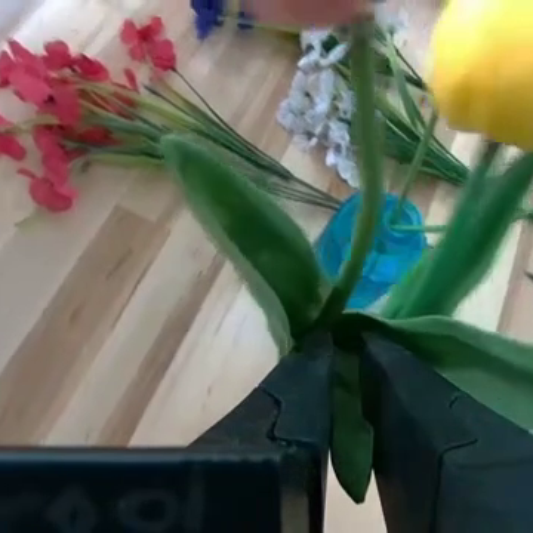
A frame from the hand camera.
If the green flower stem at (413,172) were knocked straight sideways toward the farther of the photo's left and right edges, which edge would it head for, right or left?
left
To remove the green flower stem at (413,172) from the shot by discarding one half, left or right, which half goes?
right
